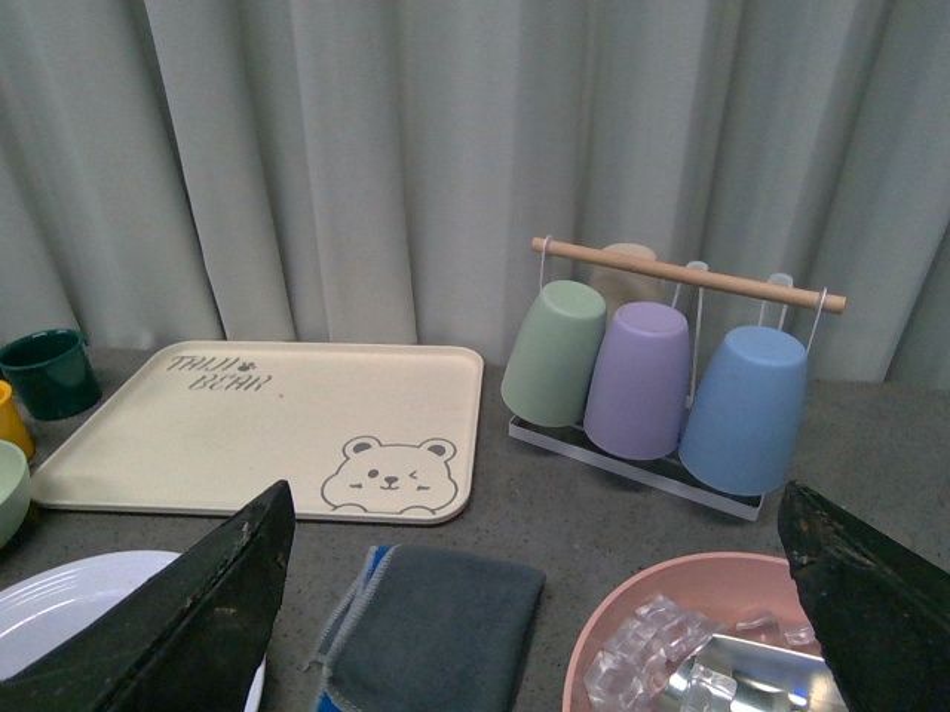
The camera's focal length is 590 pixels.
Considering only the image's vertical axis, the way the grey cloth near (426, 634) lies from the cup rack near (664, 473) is down.
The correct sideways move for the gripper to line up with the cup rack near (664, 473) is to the right.
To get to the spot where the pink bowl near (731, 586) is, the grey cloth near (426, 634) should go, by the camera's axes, 17 centimeters right, 5 centimeters up and 5 centimeters back.
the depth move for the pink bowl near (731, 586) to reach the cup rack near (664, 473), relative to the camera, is farther
